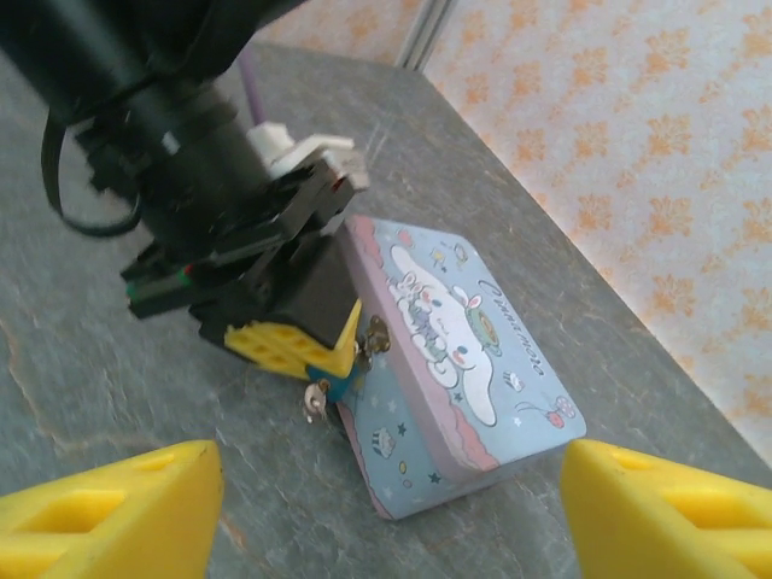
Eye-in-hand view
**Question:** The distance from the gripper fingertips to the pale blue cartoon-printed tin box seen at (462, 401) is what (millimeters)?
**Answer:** 166mm from the fingertips.

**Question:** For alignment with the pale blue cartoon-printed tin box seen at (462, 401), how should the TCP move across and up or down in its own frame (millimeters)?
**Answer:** You'd move 38mm to the right and 93mm down.

